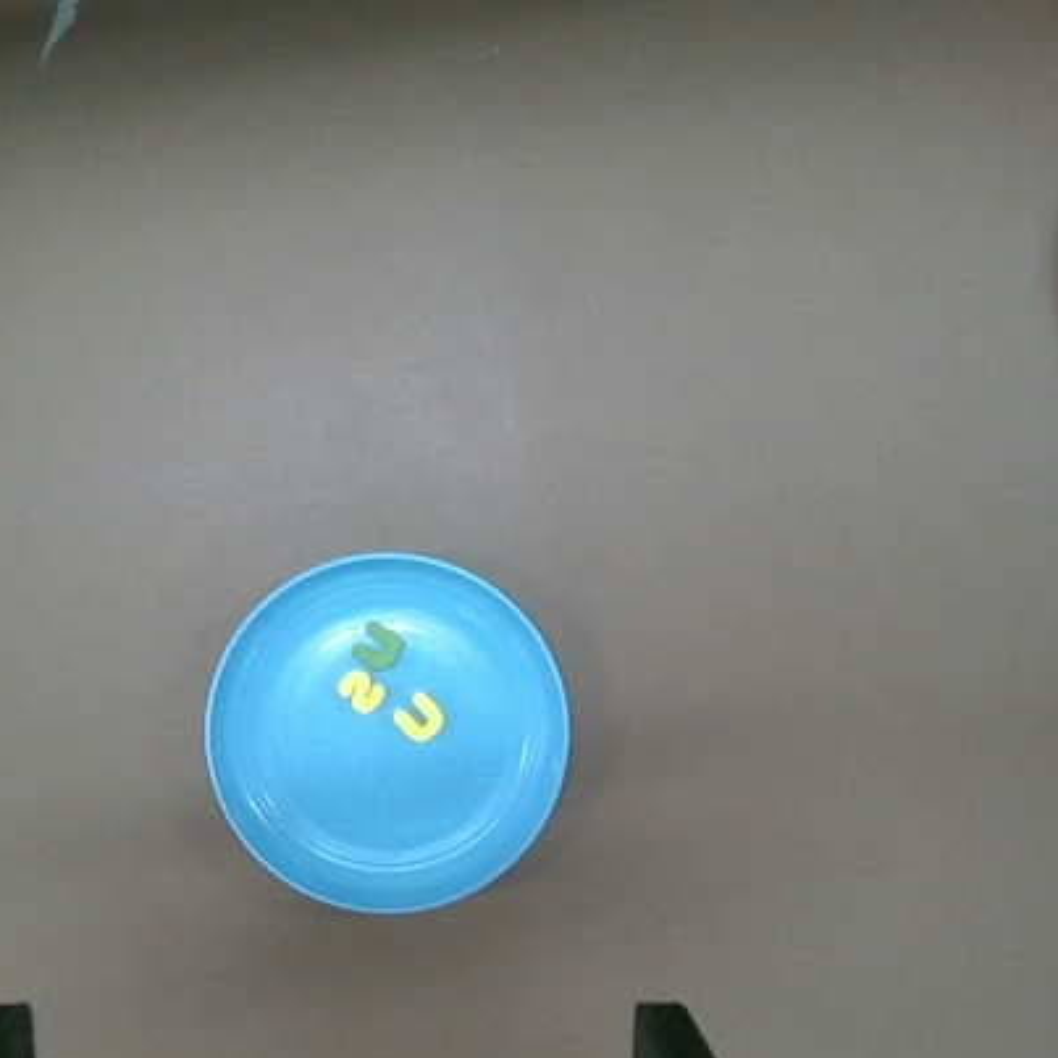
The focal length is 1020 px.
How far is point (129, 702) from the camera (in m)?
0.574
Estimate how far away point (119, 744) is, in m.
0.576
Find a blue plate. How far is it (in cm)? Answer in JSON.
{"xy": [384, 702], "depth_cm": 56.9}
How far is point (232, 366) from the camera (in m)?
0.562
